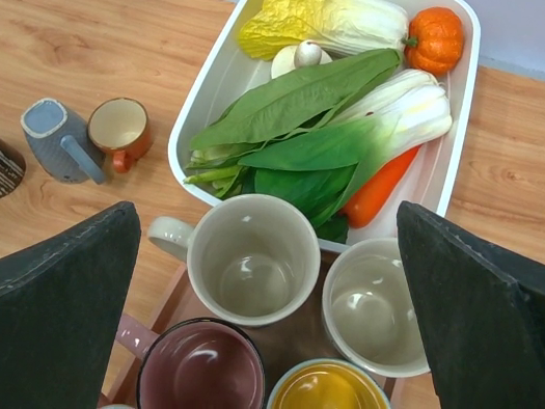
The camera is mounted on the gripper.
Input: Suppose the white mug at pixel <369, 316> and the blue mug at pixel <70, 157> swapped spots. In the image, which side of the white mug at pixel <369, 316> would the blue mug at pixel <70, 157> then be on: right or left?
Output: right
Input: After a quarter turn clockwise, is the orange cup above or below the white mug at pixel <369, 316>?
Output: above
Input: Is the left half of the image free of the orange cup?
Output: no
